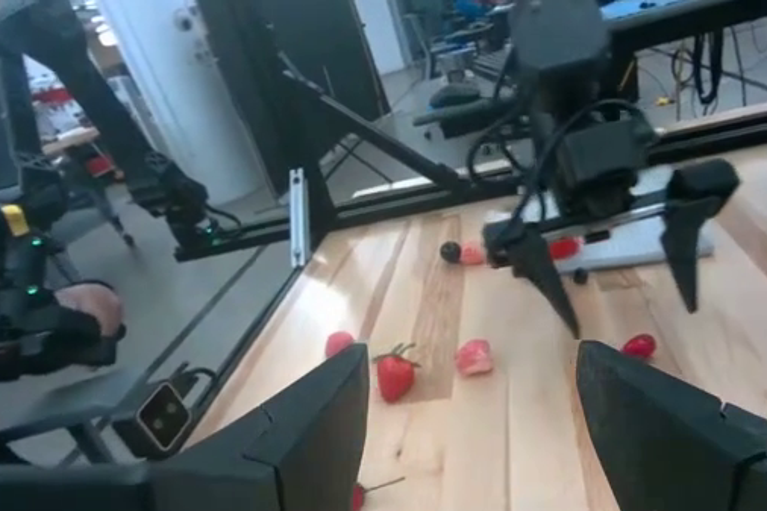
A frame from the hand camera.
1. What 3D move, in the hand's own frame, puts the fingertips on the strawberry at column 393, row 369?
1.5 inches to the left, then 5.9 inches down, then 9.6 inches forward.
